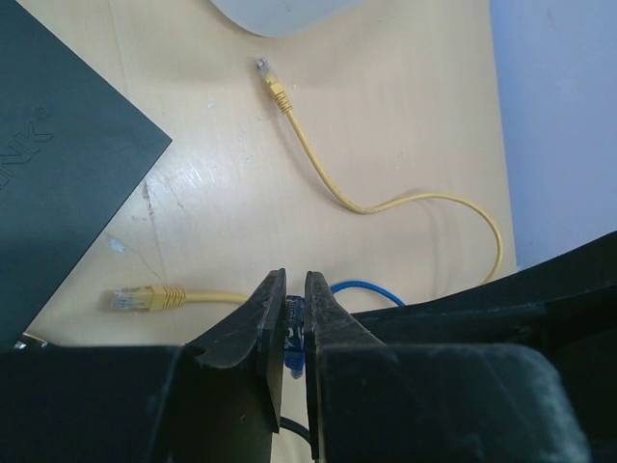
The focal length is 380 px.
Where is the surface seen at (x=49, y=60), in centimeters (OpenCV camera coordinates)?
(-12.5, -8.5, 17.9)

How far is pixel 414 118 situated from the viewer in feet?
1.437

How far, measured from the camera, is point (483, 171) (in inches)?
22.29

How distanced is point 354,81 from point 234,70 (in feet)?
0.451

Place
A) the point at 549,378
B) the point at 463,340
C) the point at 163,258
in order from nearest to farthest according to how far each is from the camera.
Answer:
the point at 549,378 → the point at 463,340 → the point at 163,258

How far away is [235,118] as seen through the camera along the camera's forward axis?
0.276 meters

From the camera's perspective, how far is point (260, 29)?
0.268m

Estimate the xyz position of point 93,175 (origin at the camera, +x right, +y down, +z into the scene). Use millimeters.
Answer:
(-111, -31, 190)

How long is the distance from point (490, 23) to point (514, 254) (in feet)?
1.254

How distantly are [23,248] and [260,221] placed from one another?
0.152 metres

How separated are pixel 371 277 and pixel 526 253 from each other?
43.3 centimetres

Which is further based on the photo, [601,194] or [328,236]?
[601,194]

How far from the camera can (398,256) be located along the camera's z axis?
1.343ft

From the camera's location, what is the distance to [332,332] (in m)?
0.085

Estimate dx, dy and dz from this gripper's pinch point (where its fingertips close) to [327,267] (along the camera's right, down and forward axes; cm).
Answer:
(2.0, 1.1, 18.7)

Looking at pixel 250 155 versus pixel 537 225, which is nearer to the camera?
pixel 250 155

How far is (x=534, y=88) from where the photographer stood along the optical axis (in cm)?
60.1

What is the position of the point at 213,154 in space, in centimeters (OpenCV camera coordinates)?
(-6.8, -5.7, 26.3)

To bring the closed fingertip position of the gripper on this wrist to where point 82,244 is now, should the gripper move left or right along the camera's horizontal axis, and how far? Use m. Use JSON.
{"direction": "left", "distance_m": 0.108}

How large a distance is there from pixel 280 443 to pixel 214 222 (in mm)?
181

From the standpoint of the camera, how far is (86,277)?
208mm

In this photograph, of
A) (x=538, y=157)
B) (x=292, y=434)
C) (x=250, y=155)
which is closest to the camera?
(x=250, y=155)

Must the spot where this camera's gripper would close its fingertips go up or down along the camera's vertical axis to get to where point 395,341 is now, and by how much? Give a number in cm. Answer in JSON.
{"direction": "down", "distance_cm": 3.1}

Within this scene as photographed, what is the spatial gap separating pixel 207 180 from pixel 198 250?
4.8 centimetres

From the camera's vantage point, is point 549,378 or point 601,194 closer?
point 549,378

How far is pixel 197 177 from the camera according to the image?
0.255 metres

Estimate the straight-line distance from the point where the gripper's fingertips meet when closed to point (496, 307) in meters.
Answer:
0.082
